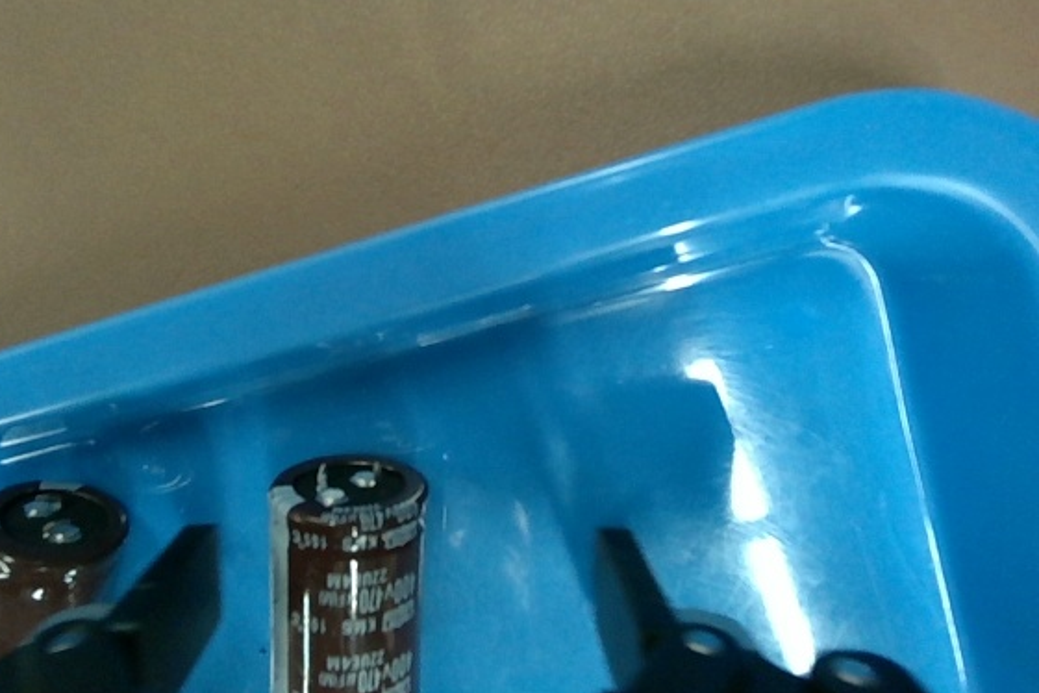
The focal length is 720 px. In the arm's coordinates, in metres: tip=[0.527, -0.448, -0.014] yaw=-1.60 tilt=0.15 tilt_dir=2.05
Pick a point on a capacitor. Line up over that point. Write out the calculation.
Capacitor: at (345, 512)
Going straight down, the gripper lands at: (407, 573)
Gap right in the picture ~ -0.003 m
Gap up in the picture ~ 0.032 m
Picture right, in the arm's axes = (cos(yaw), sin(yaw)) = (cos(-1.60), sin(-1.60)) = (-0.029, -1.000)
Picture up, in the arm's axes = (-sin(yaw), cos(yaw)) = (1.000, -0.029)
Move = gap right * picture right + gap up * picture up = -0.003 * (-0.029, -1.000) + 0.032 * (1.000, -0.029) = (0.032, 0.002) m
Target = tip + move = (0.527, -0.448) + (0.032, 0.002) = (0.559, -0.446) m
Distance to move = sqrt(0.032**2 + 0.002**2) = 0.032 m
Lined up already (within 0.02 m)? 0.032 >= 0.02, so no
